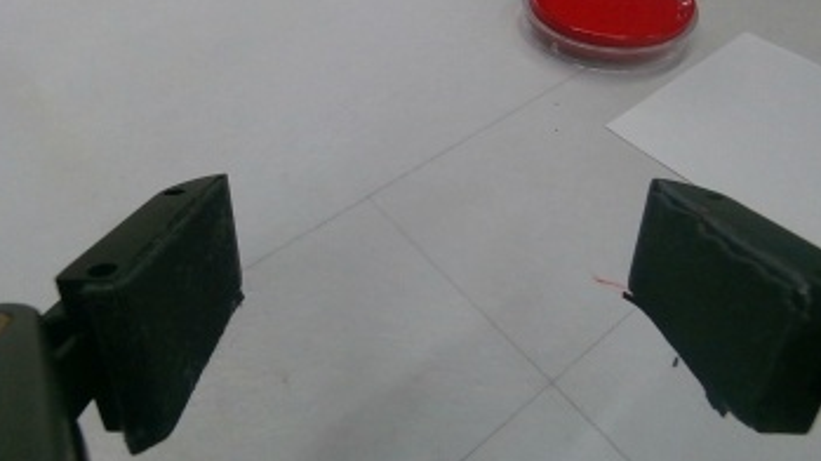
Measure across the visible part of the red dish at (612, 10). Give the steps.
True size ≈ 7.4 cm
Edge pixels: (530, 16), (695, 16)
Size in pixels = 695 - 530 = 165 px
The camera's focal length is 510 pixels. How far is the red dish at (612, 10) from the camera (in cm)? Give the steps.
Depth = focal length × true size / size in pixels = 510 × 7.4 / 165 = 22.9 cm
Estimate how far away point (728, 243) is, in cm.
7.5
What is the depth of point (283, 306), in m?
0.165
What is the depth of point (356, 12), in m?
0.264
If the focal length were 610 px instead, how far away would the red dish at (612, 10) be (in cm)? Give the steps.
Depth = focal length × true size / size in pixels = 610 × 7.4 / 165 = 27.4 cm
